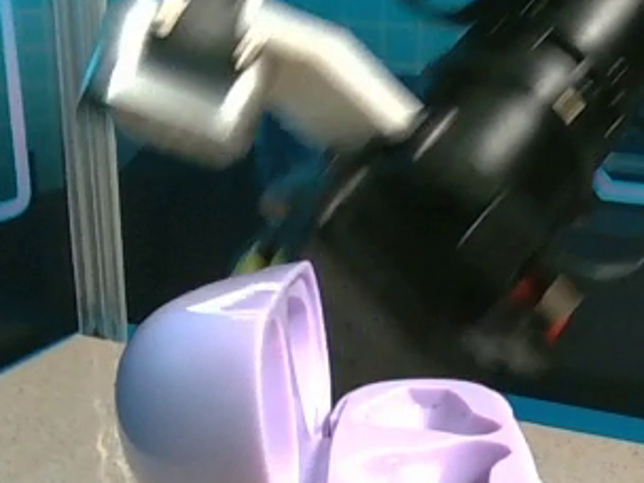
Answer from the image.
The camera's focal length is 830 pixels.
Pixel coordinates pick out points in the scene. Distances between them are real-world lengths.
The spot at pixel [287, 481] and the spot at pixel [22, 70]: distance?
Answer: 85.5 centimeters
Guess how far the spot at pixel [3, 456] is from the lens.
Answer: 68.8 centimeters
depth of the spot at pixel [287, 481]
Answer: 6.8 centimeters
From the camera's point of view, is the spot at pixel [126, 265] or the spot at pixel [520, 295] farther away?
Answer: the spot at pixel [126, 265]
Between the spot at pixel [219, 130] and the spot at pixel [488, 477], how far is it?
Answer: 14.2 centimeters
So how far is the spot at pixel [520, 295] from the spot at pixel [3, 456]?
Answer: 60.2 centimeters
